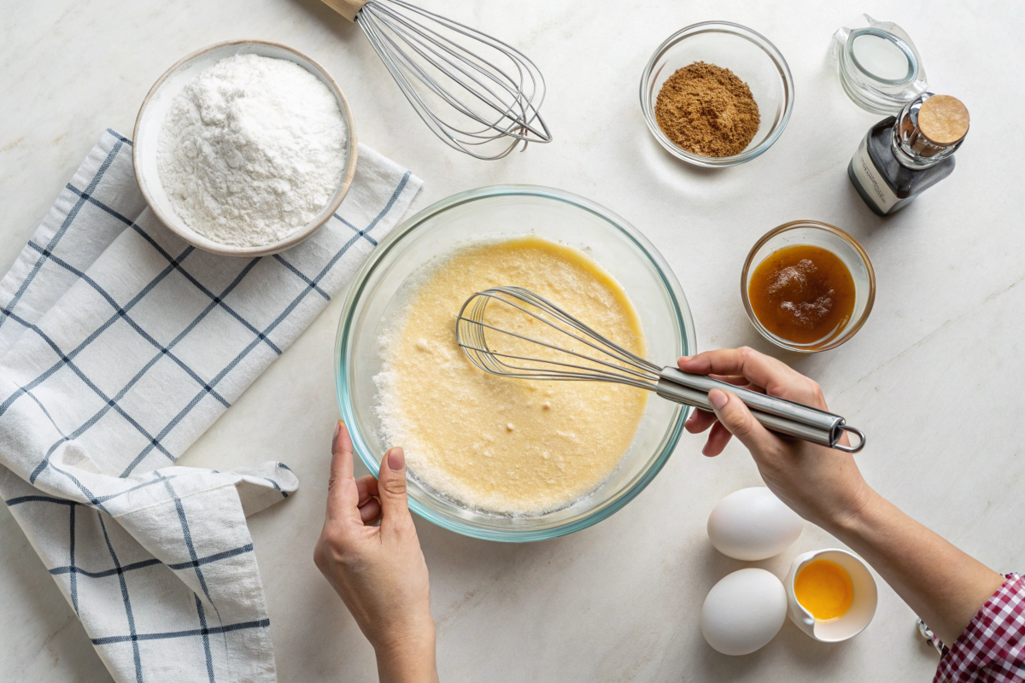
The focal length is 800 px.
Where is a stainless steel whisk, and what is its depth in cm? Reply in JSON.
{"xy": [618, 366], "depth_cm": 48.1}
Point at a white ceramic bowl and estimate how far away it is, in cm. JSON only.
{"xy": [157, 119], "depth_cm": 50.0}
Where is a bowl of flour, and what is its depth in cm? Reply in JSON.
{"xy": [245, 148], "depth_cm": 47.4}
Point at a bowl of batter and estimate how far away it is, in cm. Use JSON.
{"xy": [507, 419], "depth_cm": 50.9}
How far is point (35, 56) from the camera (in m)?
0.536
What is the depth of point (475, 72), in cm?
54.5
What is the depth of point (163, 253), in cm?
51.9
